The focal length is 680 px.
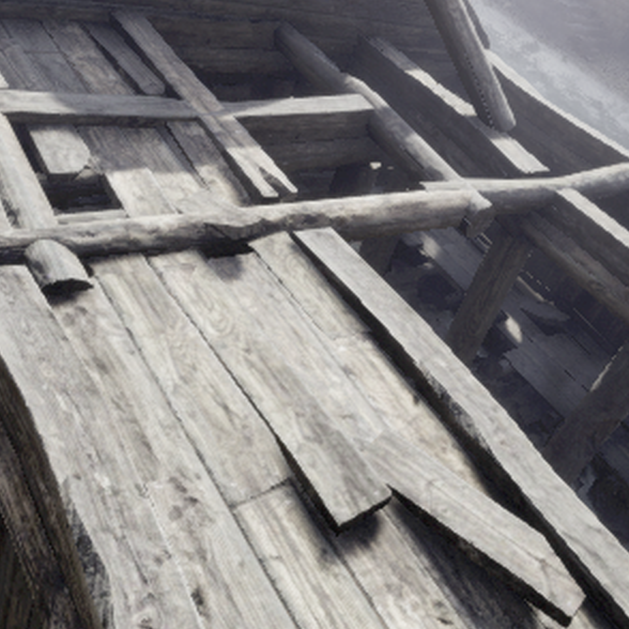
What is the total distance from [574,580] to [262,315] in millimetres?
2834

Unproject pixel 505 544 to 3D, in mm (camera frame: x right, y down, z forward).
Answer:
(1137, 1338, 3927)

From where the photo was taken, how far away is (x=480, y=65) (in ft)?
29.2

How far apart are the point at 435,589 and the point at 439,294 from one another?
11.0m

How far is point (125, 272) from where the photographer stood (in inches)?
208

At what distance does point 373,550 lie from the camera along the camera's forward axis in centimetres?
399

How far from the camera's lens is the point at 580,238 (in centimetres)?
813

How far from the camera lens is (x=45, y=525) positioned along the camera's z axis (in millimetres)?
4032

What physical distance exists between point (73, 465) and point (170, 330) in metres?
1.27

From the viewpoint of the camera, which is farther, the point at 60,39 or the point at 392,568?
the point at 60,39

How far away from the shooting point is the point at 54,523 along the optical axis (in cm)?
392

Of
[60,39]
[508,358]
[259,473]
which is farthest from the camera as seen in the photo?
[508,358]

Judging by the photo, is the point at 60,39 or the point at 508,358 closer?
the point at 60,39

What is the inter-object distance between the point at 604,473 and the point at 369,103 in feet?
25.2

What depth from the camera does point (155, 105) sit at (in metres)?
7.31

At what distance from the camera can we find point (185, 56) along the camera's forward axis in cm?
959

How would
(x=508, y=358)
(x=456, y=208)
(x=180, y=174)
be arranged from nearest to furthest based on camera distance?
1. (x=180, y=174)
2. (x=456, y=208)
3. (x=508, y=358)

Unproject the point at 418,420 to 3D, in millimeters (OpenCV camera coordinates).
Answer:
(764, 742, 4835)

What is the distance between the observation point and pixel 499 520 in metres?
4.08

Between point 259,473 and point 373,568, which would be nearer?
point 373,568

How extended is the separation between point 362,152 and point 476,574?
611cm

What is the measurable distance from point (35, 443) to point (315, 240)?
2.82 metres

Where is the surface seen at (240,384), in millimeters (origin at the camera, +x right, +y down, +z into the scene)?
(-441, 443, 4656)
